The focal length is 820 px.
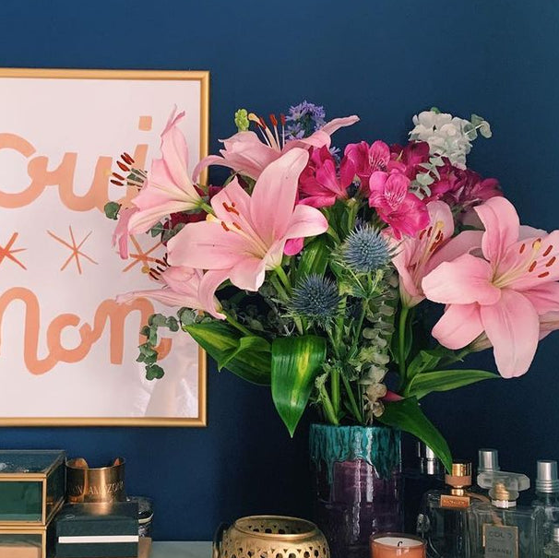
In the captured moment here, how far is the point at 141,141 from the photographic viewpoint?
1249mm

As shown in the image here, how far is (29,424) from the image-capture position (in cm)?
122

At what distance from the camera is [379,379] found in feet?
3.31

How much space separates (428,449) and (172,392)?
386 millimetres

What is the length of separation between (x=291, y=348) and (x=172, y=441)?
39cm

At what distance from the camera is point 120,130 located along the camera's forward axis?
1247 mm

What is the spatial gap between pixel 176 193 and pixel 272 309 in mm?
210

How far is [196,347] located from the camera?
4.10 ft

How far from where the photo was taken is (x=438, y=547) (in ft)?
3.56

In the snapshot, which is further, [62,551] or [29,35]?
[29,35]

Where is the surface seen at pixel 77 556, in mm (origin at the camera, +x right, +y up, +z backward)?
(-267, -367, -1059)

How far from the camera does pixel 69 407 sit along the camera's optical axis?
123 cm

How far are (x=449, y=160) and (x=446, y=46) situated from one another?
0.24 metres

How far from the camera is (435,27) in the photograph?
1.32m

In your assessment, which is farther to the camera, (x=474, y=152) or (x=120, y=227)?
(x=474, y=152)

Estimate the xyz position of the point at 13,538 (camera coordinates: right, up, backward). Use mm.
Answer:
(-355, -346, -1063)

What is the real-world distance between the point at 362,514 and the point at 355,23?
0.75 metres

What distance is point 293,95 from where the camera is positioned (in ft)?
4.26

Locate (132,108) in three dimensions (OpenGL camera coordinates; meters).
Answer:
(-0.23, 0.26, -1.25)

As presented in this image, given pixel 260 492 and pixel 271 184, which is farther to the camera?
pixel 260 492

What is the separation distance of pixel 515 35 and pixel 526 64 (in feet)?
0.16
